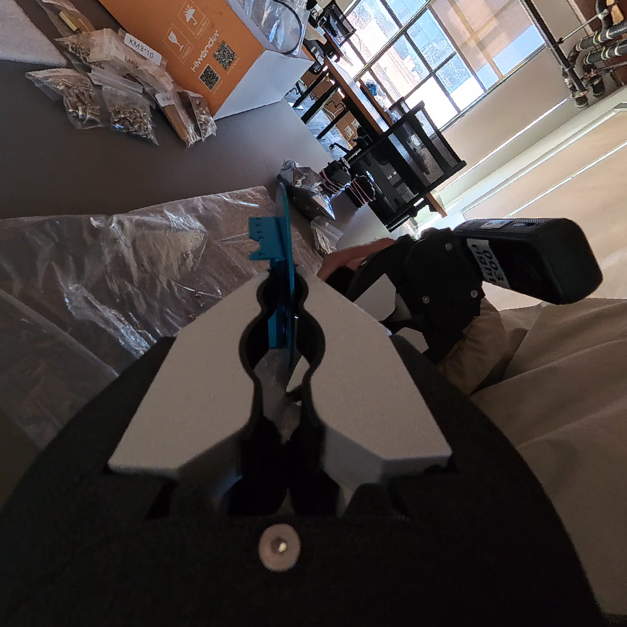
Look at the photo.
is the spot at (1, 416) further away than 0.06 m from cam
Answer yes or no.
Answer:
Yes
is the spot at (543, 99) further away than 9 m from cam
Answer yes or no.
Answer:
No
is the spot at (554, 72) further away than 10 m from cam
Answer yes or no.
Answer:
No
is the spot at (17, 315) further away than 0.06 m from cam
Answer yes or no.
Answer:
Yes
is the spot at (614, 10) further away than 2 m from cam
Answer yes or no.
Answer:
Yes
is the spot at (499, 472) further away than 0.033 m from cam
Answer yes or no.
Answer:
Yes
